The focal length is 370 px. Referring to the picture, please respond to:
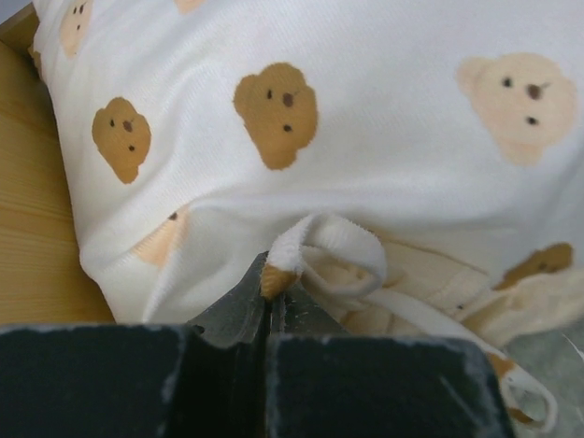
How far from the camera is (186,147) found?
0.152m

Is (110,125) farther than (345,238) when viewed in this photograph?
Yes

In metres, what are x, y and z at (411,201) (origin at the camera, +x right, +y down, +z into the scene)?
(0.043, -0.006, 0.131)

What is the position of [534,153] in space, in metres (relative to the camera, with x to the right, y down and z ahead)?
(0.080, -0.022, 0.120)

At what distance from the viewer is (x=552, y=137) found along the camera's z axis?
0.118 metres

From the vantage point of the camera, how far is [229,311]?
3.47 inches

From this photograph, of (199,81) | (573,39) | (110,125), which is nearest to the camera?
(573,39)

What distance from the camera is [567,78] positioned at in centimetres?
11.7

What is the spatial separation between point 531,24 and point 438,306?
0.360 feet

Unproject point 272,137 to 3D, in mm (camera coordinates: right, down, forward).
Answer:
(-8, -32, 143)

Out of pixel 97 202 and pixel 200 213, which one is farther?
pixel 97 202

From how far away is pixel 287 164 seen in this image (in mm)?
143

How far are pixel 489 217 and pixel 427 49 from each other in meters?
0.063

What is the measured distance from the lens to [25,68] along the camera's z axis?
294mm

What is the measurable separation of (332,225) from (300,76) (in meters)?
0.058

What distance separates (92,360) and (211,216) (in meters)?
0.117

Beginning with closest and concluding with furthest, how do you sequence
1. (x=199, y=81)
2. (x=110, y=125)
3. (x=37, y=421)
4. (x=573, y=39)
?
(x=37, y=421), (x=573, y=39), (x=199, y=81), (x=110, y=125)

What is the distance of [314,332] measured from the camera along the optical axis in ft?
0.246

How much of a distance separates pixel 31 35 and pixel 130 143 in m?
0.213

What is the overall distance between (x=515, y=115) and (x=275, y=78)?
8.5 cm

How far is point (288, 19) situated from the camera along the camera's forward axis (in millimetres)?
136

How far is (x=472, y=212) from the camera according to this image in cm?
12.8

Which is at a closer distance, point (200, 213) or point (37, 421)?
point (37, 421)
